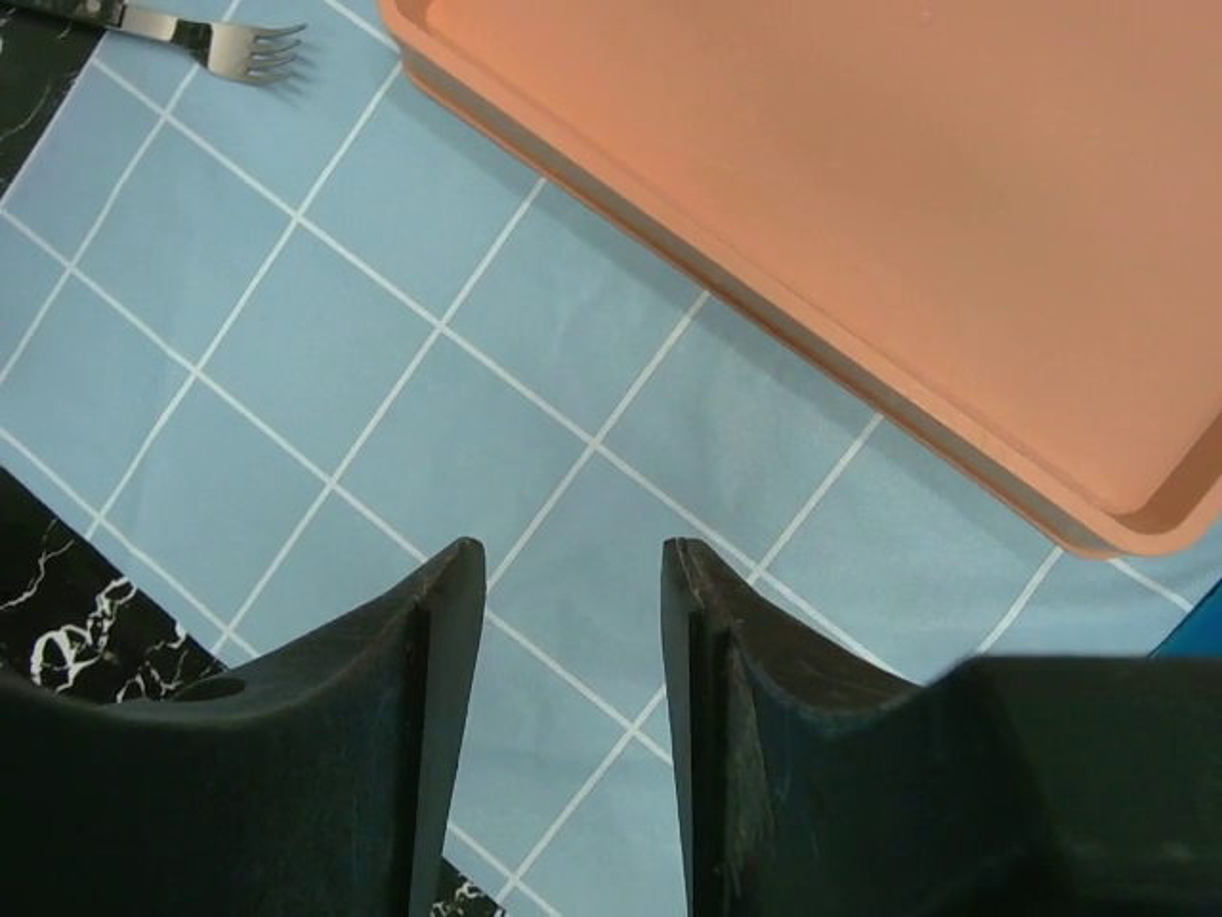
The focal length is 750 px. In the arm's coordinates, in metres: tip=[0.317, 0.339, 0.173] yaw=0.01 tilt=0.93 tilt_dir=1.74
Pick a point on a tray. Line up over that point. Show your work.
Tray: pixel (957, 195)
Spot straight below the gripper: (659, 521)
Gap right in the image ~ 0.110 m
Gap up in the image ~ 0.118 m
Image right, in the arm's axes = (cos(yaw), sin(yaw)) = (cos(0.01), sin(0.01)) = (1.000, 0.010)
Image up, in the arm's axes = (-sin(yaw), cos(yaw)) = (-0.010, 1.000)
Move = gap right * image right + gap up * image up = 0.110 * (1.000, 0.010) + 0.118 * (-0.010, 1.000) = (0.109, 0.119) m
Target = tip + move = (0.317, 0.339) + (0.109, 0.119) = (0.426, 0.458) m
Length of the move = sqrt(0.109**2 + 0.119**2) = 0.161 m
Lined up before the move (within 0.02 m)? 0.161 >= 0.02, so no
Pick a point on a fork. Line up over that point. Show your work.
Fork: pixel (256, 56)
Spot straight below the gripper: (659, 521)
Gap right in the image ~ -0.174 m
Gap up in the image ~ 0.201 m
Image right, in the arm's axes = (cos(yaw), sin(yaw)) = (cos(0.01), sin(0.01)) = (1.000, 0.010)
Image up, in the arm's axes = (-sin(yaw), cos(yaw)) = (-0.010, 1.000)
Move = gap right * image right + gap up * image up = -0.174 * (1.000, 0.010) + 0.201 * (-0.010, 1.000) = (-0.176, 0.199) m
Target = tip + move = (0.317, 0.339) + (-0.176, 0.199) = (0.141, 0.538) m
Length of the move = sqrt((-0.176)**2 + 0.199**2) = 0.266 m
Lined up before the move (within 0.02 m)? 0.266 >= 0.02, so no
